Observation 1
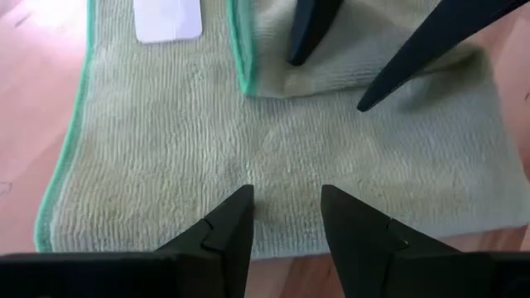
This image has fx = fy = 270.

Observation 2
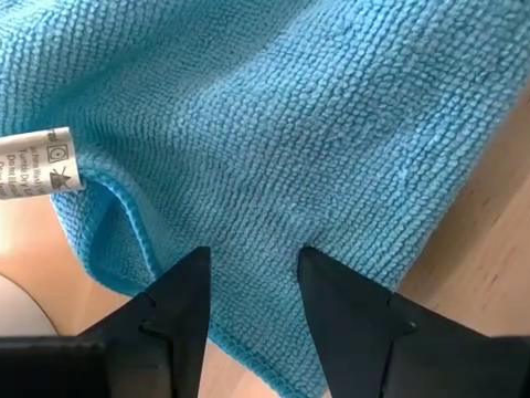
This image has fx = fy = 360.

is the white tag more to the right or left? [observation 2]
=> Left
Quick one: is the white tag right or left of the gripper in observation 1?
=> Left
